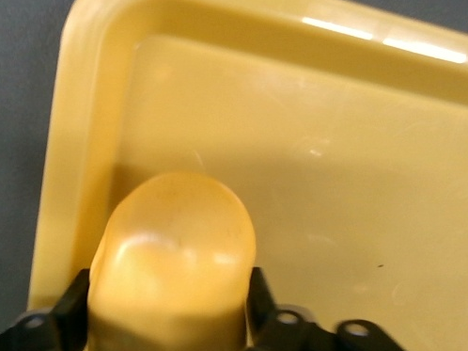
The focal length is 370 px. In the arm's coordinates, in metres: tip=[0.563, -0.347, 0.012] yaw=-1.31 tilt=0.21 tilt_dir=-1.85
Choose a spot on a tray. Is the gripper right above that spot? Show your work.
Tray: at (340, 113)
Where the gripper would land: (171, 300)
Error right in the picture ≈ 0.085 m
Error up in the picture ≈ 0.081 m
Picture right, in the arm's axes = (cos(yaw), sin(yaw)) = (cos(-1.31), sin(-1.31)) = (0.258, -0.966)
Picture up, in the arm's axes = (-sin(yaw), cos(yaw)) = (0.966, 0.258)
Move = error right × picture right + error up × picture up = 0.085 × (0.258, -0.966) + 0.081 × (0.966, 0.258) = (0.100, -0.061) m
Goal = tip + move = (0.563, -0.347) + (0.100, -0.061) = (0.663, -0.408) m
Length of the move = √(0.100² + (-0.061)²) = 0.117 m
Lined up (within 0.02 m)? 0.117 ≥ 0.02, so no
